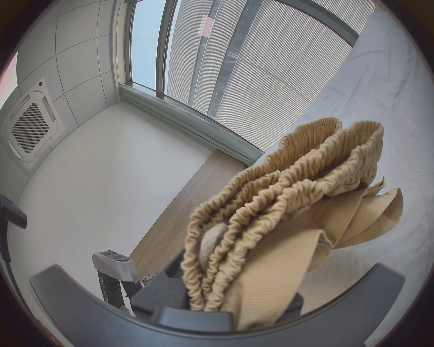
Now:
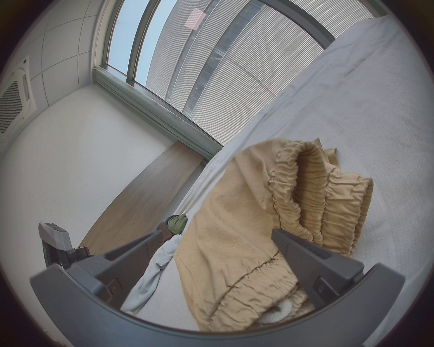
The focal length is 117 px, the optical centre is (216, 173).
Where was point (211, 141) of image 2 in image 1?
[250, 145]
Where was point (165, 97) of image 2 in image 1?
[198, 108]
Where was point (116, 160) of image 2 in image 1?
[160, 173]
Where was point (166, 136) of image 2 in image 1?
[203, 145]
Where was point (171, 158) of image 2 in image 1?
[213, 167]
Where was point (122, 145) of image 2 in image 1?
[163, 158]
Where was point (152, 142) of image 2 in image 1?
[192, 153]
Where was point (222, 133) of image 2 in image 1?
[262, 137]
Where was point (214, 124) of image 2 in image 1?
[253, 130]
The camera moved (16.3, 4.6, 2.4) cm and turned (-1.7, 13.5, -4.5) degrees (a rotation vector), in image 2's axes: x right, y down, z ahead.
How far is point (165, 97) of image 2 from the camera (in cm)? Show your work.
Same point in image 1: (198, 108)
Lens distortion: too large to triangulate
Depth ≈ 119.7 cm
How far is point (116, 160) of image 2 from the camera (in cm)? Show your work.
Same point in image 1: (160, 173)
Lens distortion: too large to triangulate
Depth ≈ 94.2 cm
